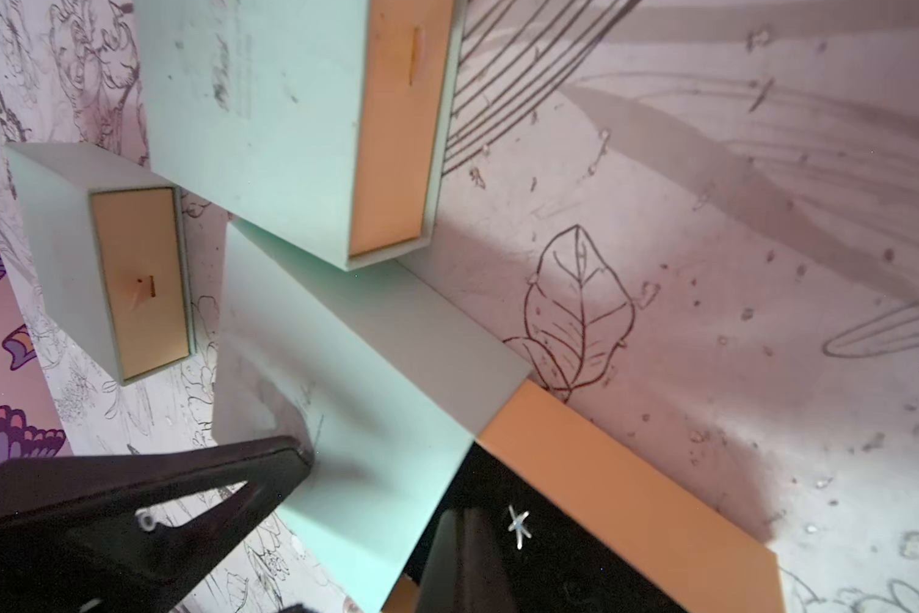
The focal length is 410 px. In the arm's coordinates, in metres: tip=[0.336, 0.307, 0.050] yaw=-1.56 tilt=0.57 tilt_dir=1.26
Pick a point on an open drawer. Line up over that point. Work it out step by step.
Open drawer: at (617, 462)
Where the gripper would land: (501, 486)
Offset right in the picture ≈ 0.026 m
Offset up in the picture ≈ 0.010 m
Picture right, in the arm's axes = (cos(yaw), sin(yaw)) = (cos(-1.56), sin(-1.56)) = (0.011, -1.000)
Picture up, in the arm's axes = (-sin(yaw), cos(yaw)) = (1.000, 0.011)
Move = offset right × picture right + offset up × picture up = 0.026 × (0.011, -1.000) + 0.010 × (1.000, 0.011) = (0.010, -0.026) m
Target = tip + move = (0.336, 0.307) + (0.010, -0.026) = (0.346, 0.281) m
Distance to move = √(0.010² + (-0.026)²) = 0.028 m
Lined up before moving (within 0.02 m)? 0.028 ≥ 0.02, so no
